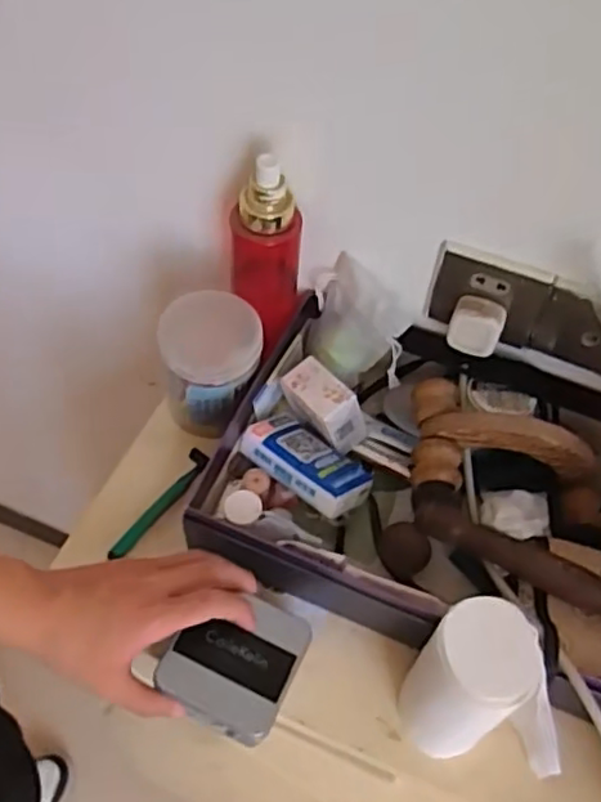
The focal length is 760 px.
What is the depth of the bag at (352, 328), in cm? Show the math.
Edge pixels: (383, 280), (317, 359)
True size ≈ 8.8 cm
Size in pixels = √((383 - 317)² + (359 - 280)²) = 103 px
Depth = focal length · true size / size in pixels = 760 · 8.8 / 103 = 64.9 cm
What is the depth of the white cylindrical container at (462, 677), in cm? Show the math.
Edge pixels: (401, 730), (528, 620)
True size ≈ 10.8 cm
Size in pixels = √((528 - 401)² + (730 - 620)²) = 168 px
Depth = focal length · true size / size in pixels = 760 · 10.8 / 168 = 48.9 cm
